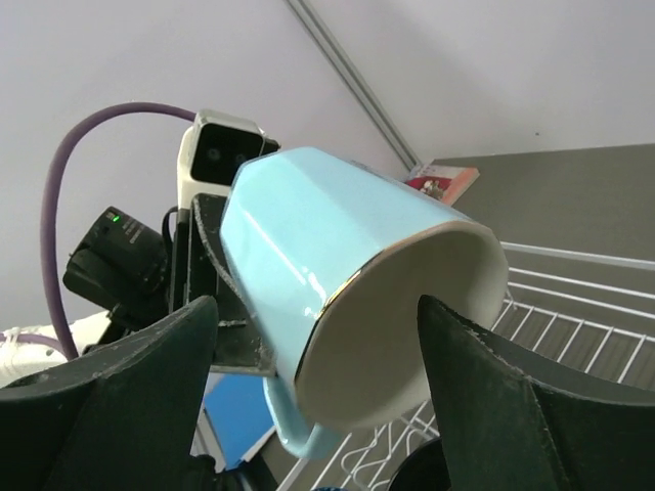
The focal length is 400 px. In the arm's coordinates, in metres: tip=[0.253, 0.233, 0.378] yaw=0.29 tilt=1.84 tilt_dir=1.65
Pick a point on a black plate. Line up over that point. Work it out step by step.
Black plate: at (422, 471)
Going straight down, the gripper lands at: (317, 303)
Offset right in the picture ≈ -0.069 m, ignoring height (the point only appears right of the landing spot because of the viewpoint)
Offset up in the picture ≈ 0.073 m, ignoring height (the point only appears below the landing spot because of the viewpoint)
Picture right, in the arm's axes = (cos(yaw), sin(yaw)) = (cos(0.29), sin(0.29)) = (0.958, 0.286)
Picture up, in the arm's axes = (-sin(yaw), cos(yaw)) = (-0.286, 0.958)
Move = offset right · picture right + offset up · picture up = -0.069 · (0.958, 0.286) + 0.073 · (-0.286, 0.958) = (-0.087, 0.050) m
Target = tip + move = (0.253, 0.233) + (-0.087, 0.050) = (0.166, 0.283) m
Length of the move = √((-0.087)² + 0.050²) = 0.100 m
Lined up already (within 0.02 m)? 0.100 ≥ 0.02, so no
